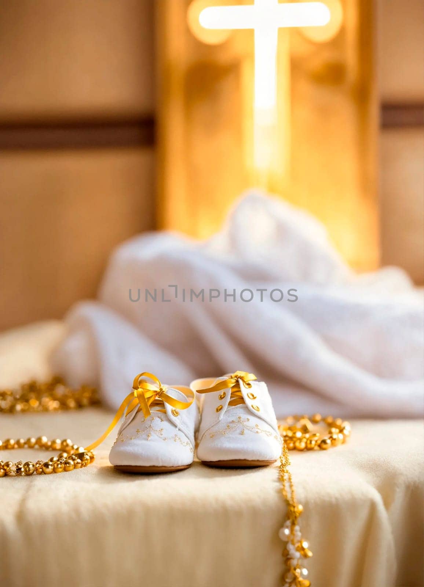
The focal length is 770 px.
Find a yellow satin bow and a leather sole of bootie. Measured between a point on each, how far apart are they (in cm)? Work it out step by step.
Yellow satin bow: at (144, 401), depth ≈ 57.7 cm
Leather sole of bootie: at (149, 469), depth ≈ 54.4 cm
Difference across the image ≈ 4.4 cm
Depth difference = 57.7 - 54.4 = 3.3 cm
Total distance = sqrt(difference across the image^2 + depth difference^2) = sqrt(4.4^2 + 3.3^2) = 5.5 cm
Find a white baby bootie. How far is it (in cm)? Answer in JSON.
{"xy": [156, 428], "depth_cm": 56.0}
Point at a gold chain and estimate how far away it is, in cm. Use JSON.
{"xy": [311, 438], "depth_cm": 62.4}
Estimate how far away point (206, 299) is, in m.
0.782
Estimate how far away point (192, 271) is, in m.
0.801
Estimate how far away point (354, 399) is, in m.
0.691
